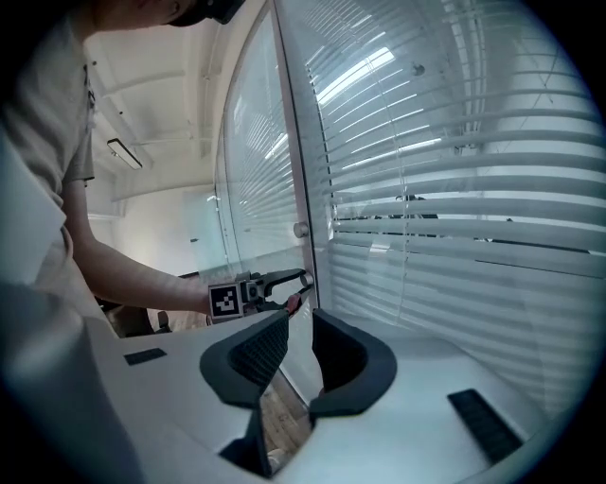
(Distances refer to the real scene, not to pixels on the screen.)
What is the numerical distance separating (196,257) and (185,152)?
2.94 metres

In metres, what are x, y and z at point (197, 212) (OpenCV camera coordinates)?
(-3.117, -0.799, 3.659)

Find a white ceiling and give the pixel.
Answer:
(160, 103)

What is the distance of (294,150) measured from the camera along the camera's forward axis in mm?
261

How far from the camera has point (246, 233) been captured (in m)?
0.86

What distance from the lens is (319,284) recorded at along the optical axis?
294 mm

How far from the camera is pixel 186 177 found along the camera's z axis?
3411 mm

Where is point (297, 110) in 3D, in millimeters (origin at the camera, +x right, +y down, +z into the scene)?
(-9, -270, 238)

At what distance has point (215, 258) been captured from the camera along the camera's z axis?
3936mm

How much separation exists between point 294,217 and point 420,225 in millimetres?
274

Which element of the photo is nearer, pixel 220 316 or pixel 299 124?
pixel 220 316

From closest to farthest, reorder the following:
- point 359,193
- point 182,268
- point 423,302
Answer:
point 423,302, point 359,193, point 182,268

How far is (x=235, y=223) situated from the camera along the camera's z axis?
1194 millimetres

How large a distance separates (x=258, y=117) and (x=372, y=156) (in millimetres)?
497

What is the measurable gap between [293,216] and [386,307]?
0.29m

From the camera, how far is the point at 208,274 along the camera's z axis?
11.611ft

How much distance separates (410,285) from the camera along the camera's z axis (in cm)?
16.7

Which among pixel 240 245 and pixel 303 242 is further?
pixel 240 245

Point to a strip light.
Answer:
(126,154)
